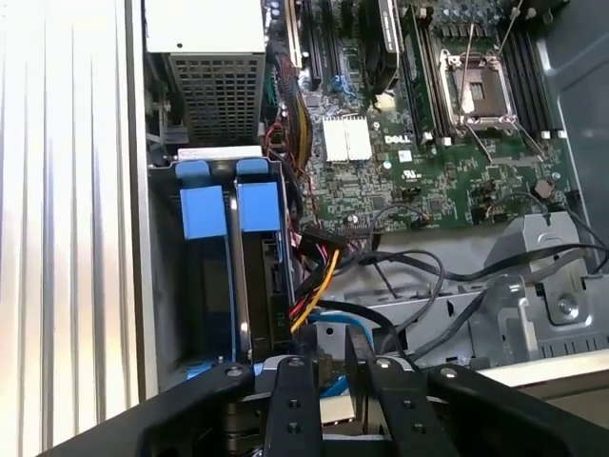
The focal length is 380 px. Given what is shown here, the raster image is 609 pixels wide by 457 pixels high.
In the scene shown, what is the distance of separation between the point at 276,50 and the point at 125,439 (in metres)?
0.288

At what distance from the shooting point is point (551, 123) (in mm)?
405

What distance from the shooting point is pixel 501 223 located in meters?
0.393

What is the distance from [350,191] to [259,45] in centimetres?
17.9

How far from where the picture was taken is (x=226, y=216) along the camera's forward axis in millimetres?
205

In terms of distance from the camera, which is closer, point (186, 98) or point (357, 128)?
point (186, 98)

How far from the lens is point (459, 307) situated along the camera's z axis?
0.886 ft

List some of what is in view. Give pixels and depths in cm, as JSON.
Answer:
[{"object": "disk", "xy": [259, 208], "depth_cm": 20.2}]

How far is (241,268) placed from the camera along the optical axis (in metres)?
0.201

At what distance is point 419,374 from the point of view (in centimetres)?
11.0

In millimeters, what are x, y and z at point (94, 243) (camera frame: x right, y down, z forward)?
(-191, 9, 338)

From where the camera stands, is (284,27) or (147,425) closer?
(147,425)

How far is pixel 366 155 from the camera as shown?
14.39 inches

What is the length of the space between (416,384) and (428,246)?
291mm

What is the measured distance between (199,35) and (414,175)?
0.244 m

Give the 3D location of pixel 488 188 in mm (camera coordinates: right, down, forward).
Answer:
(185, -45, 378)

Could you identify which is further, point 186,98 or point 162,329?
point 186,98

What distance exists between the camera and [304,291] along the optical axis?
20.1cm
